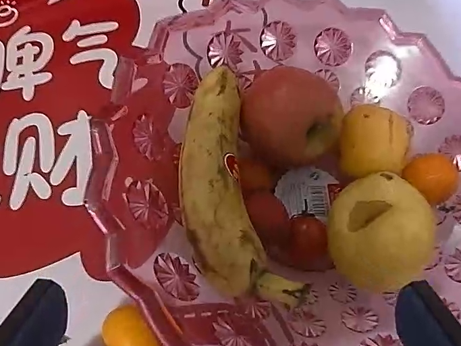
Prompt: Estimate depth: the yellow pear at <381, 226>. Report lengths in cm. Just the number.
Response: 21.7

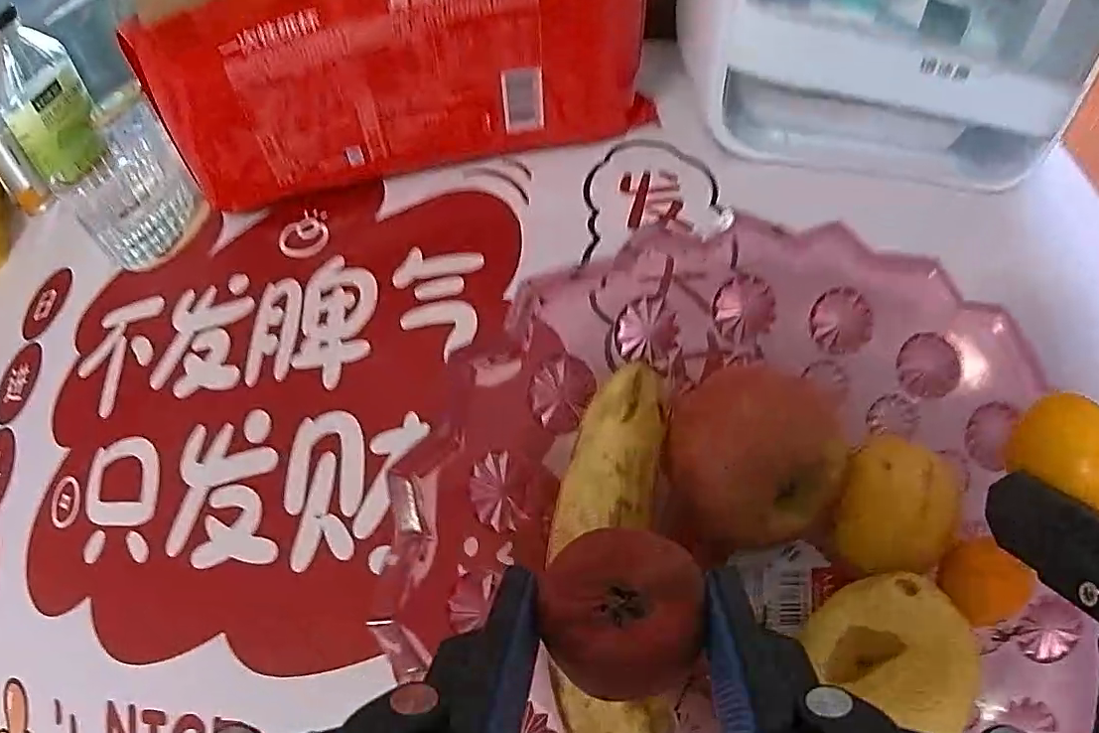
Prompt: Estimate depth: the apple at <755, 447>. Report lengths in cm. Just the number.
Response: 20.0

